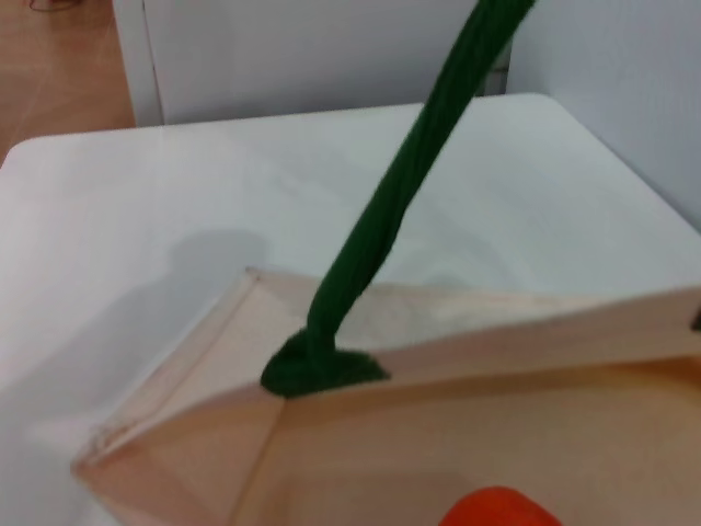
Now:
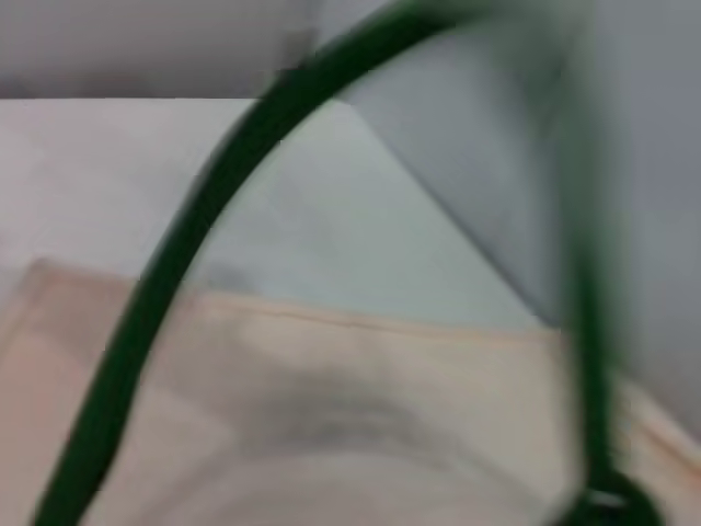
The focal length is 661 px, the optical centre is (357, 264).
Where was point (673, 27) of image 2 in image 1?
out of view
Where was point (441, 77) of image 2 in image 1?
[674, 59]
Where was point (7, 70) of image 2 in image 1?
[273, 90]
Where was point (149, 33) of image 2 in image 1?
[386, 47]
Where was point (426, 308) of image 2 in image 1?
[664, 283]
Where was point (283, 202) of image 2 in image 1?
[514, 188]
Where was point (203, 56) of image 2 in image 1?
[431, 62]
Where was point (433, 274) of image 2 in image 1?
[669, 251]
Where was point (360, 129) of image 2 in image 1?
[585, 117]
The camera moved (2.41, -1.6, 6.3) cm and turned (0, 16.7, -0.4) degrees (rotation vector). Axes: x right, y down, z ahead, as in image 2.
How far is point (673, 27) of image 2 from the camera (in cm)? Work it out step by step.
In image 1: out of view, so can't triangulate
Depth by eye ≈ 35.4 cm
